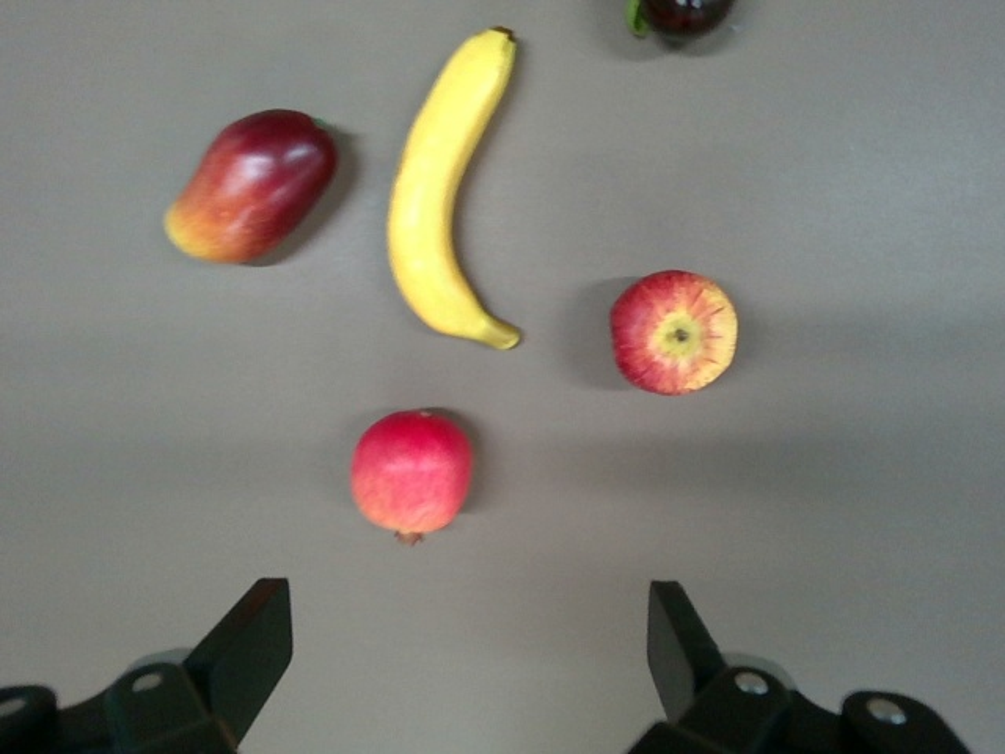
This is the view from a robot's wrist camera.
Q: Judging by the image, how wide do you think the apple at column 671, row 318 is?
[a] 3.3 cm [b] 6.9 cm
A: b
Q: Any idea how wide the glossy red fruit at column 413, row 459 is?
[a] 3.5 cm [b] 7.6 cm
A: b
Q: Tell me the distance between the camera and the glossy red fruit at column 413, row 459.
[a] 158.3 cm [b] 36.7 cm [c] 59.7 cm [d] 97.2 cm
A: b
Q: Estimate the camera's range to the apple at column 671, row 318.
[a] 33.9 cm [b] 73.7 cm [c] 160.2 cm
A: a
